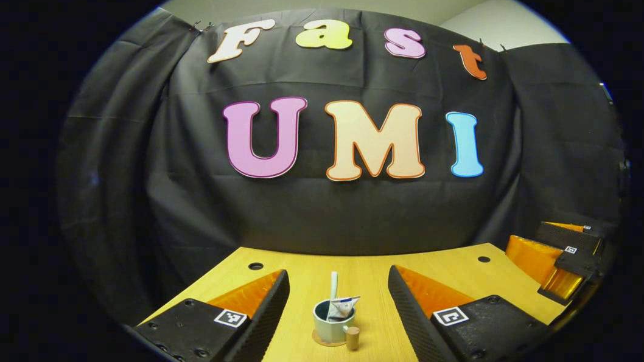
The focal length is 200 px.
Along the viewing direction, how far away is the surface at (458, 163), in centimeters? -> 59.9 cm
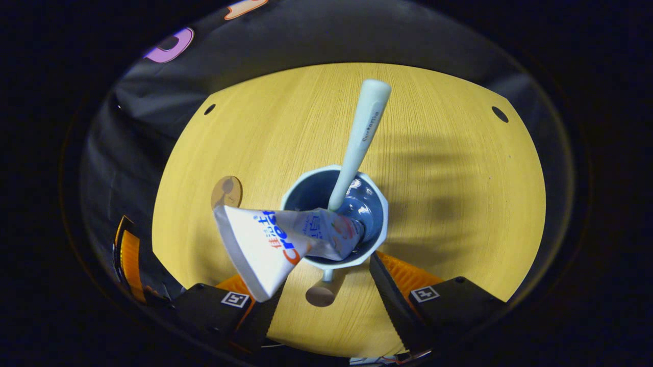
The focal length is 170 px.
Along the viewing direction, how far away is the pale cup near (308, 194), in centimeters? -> 13.9 cm
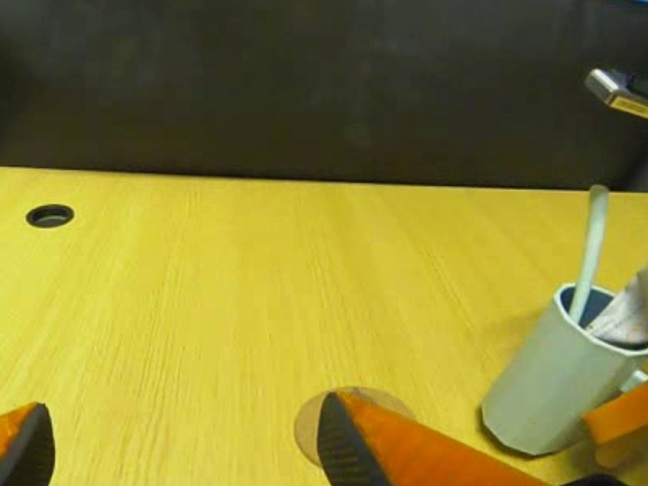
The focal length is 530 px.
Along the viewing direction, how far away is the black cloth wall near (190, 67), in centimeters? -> 55.1 cm
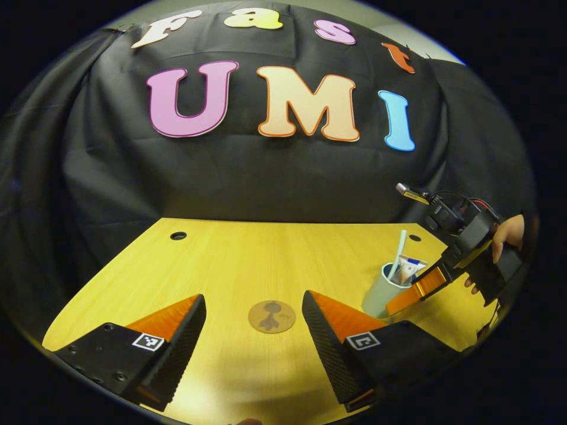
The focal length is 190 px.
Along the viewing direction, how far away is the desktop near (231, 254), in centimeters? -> 46.5 cm
